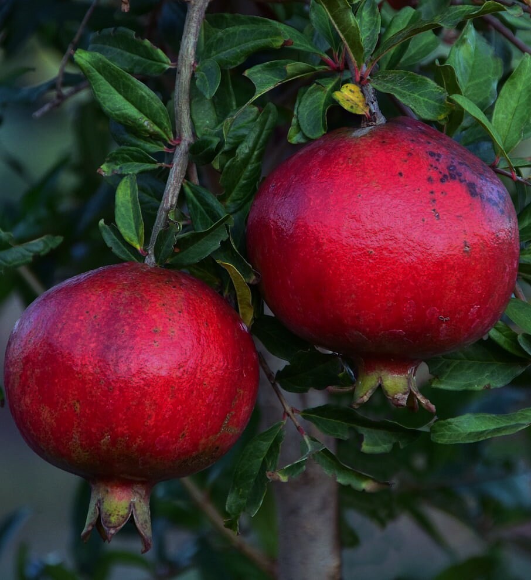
<question>What's the range from the camera to the thin twig near (226, 531) in cm?</question>
<answer>60.9 cm.</answer>
<question>Quick one: depth of the pomegranate calyx near (390, 383) in cm?</question>
<answer>40.3 cm.</answer>
<question>The ripe red pomegranate near (385, 250) vs the green leaf near (361, 426): is the first one farther from the camera? Return a boolean.</question>
<answer>False</answer>
<question>What's the range from the camera to the surface at (155, 315) in cm?</question>
<answer>37.6 cm.</answer>
<question>Please compute the straight-line distance between the pomegranate calyx near (390, 383) and the ripe red pomegranate near (385, 250). (Unit: cm)</question>
<answer>5.5 cm.</answer>
<question>What's the distance to the surface at (450, 17) from the camera position in cm?</question>
<answer>41.2 cm.</answer>
